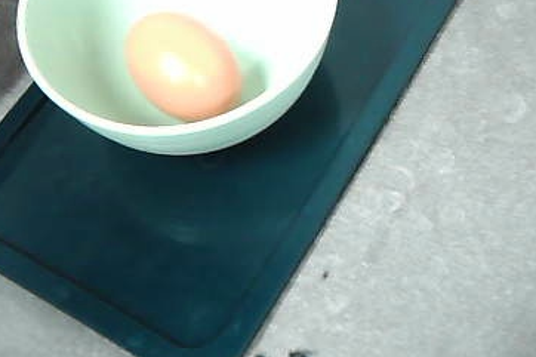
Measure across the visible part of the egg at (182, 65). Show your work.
True size ≈ 4.3 cm
Edges: (145, 97), (219, 35)
Apparent size = √((219 - 145)² + (97 - 35)²) = 97 px
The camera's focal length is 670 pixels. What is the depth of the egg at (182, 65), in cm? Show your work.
Distance = focal length · true size / apparent size = 670 · 4.3 / 97 = 29.7 cm
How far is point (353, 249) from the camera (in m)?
0.29
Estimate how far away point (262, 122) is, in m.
0.27
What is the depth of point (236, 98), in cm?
30.3
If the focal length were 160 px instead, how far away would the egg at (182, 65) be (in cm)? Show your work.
Distance = focal length · true size / apparent size = 160 · 4.3 / 97 = 7.1 cm
